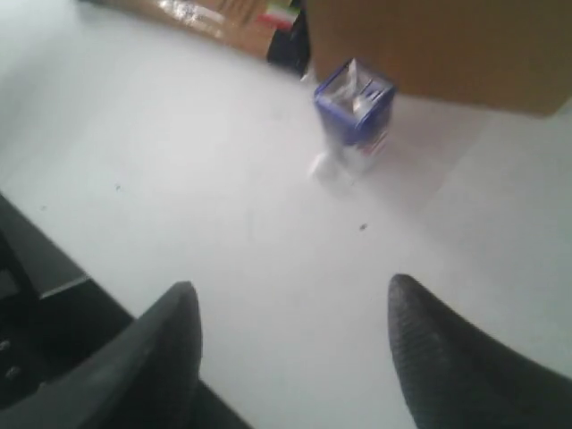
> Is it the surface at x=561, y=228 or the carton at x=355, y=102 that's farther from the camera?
surface at x=561, y=228
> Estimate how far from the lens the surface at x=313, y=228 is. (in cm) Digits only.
38.7
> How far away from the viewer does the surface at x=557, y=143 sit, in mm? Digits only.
388
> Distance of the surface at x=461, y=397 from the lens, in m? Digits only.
0.076
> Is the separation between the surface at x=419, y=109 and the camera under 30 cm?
No
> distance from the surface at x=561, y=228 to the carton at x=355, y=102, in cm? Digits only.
20.7
